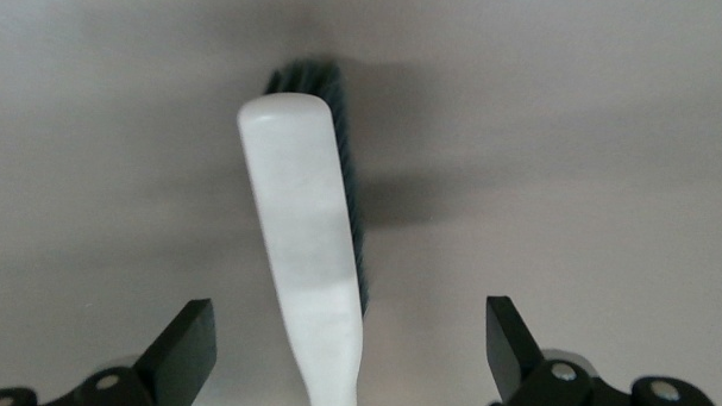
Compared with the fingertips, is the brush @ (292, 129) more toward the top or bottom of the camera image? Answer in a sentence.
The brush @ (292, 129) is nearer the top of the camera image than the fingertips.
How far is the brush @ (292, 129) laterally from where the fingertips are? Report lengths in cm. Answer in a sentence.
The lateral move that lines the hand up with the brush @ (292, 129) is 2.5 centimetres to the left.
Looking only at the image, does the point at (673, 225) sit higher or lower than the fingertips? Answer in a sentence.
The point at (673, 225) is higher in the image.
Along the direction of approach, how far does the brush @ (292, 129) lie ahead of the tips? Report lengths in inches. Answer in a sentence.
The axial distance from the jaws to the brush @ (292, 129) is 1.2 inches.
